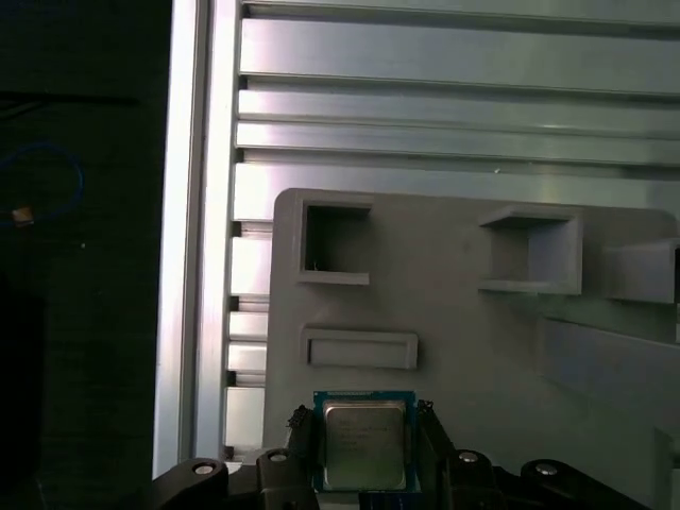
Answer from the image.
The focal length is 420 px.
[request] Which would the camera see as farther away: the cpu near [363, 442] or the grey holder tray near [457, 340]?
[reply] The grey holder tray
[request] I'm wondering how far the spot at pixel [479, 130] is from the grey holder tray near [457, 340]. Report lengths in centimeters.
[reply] 11.5cm
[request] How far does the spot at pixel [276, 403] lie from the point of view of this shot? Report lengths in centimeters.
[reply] 21.7cm
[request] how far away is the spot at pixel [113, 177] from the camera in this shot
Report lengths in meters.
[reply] 1.072m
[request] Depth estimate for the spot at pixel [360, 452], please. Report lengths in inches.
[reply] 5.7in
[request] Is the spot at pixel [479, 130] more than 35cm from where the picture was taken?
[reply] No
